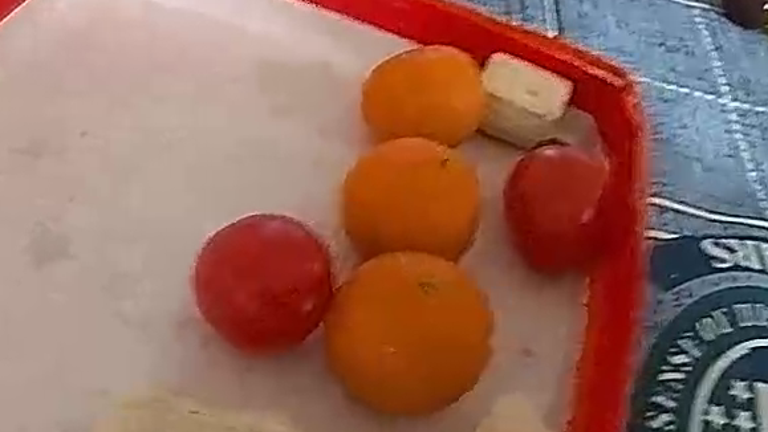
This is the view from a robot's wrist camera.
where is the orange located at 411,327 relative to the red tomato located at 264,274 in camera left/right, up/down, forward/back terms? (Unit: cm) Count right and down and forward as positive. Answer in JSON.

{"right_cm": 3.0, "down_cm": 1.1, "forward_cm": -0.6}

Is the orange located at 411,327 narrower than a width of 2.5 cm? Answer in JSON.

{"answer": false}

Fingers open to 4 cm. Is the red tomato located at 264,274 narrow enough for them? Answer in JSON.

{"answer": true}

